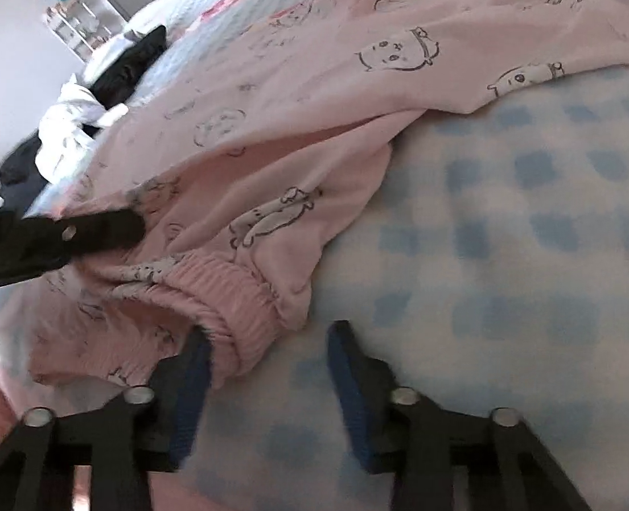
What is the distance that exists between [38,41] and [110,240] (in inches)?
107.80

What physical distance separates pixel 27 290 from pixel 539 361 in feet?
0.916

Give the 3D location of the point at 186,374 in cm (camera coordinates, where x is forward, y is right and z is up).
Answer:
(8.3, -3.2, -3.1)

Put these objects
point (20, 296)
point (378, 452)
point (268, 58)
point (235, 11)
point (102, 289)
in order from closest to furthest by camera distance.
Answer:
point (378, 452) < point (102, 289) < point (20, 296) < point (268, 58) < point (235, 11)

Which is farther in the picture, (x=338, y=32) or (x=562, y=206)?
(x=338, y=32)

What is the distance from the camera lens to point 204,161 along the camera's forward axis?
0.470 ft

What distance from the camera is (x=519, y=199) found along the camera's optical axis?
0.107 m

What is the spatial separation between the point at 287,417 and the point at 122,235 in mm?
95

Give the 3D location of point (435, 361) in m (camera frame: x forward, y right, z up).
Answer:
(0.093, 0.035, -0.030)

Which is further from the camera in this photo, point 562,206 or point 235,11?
point 235,11

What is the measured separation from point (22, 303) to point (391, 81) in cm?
26.9

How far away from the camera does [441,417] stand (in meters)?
0.071

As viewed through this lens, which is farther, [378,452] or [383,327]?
[383,327]

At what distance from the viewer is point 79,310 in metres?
0.148

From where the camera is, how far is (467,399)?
0.084 m

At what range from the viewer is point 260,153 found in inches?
5.64

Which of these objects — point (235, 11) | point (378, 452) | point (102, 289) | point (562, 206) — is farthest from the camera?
point (235, 11)

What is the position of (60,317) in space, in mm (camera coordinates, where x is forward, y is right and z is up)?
(157, -140, -37)

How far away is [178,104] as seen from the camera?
0.274 meters

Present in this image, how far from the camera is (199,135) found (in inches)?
8.71

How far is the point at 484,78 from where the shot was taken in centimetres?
13.9

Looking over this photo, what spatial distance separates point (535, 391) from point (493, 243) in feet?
0.158

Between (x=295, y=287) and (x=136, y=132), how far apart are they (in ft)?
0.868
